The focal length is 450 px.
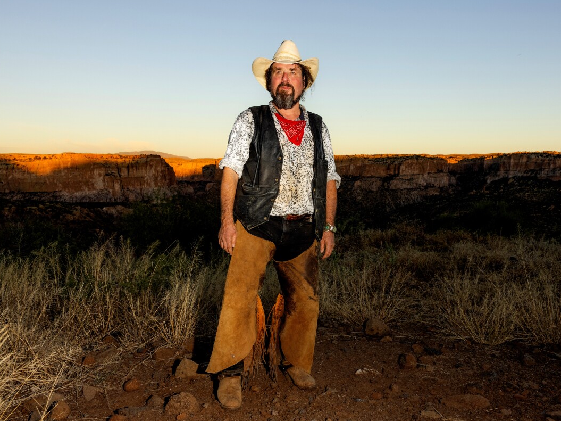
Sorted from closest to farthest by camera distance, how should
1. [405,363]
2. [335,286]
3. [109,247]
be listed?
[405,363] → [335,286] → [109,247]

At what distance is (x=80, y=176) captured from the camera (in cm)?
7702

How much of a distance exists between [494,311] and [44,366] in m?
3.53

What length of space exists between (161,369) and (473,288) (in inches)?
139

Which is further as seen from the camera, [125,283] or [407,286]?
[407,286]

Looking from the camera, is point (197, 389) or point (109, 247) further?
point (109, 247)

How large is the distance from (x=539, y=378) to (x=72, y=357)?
11.0 feet

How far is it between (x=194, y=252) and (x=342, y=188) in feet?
179

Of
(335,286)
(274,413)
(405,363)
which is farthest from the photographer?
(335,286)

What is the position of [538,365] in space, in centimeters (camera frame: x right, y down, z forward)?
(194, 116, 336)

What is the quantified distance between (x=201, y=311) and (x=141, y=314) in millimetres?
534

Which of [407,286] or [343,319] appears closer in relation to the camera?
[343,319]

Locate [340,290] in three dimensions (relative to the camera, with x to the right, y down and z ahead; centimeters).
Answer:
(70, 93, 523)

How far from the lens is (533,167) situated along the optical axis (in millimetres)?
55871

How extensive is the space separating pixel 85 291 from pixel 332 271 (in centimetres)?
342

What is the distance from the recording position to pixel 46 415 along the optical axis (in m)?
2.52

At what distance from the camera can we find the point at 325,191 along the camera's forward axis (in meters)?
3.08

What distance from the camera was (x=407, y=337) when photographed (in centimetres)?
396

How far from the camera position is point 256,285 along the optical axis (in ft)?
9.46

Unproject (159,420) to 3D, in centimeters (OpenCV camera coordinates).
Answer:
(-69, 120, 254)

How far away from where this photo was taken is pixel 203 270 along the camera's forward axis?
526 centimetres

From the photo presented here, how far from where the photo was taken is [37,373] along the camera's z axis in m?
2.94

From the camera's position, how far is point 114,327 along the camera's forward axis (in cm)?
394
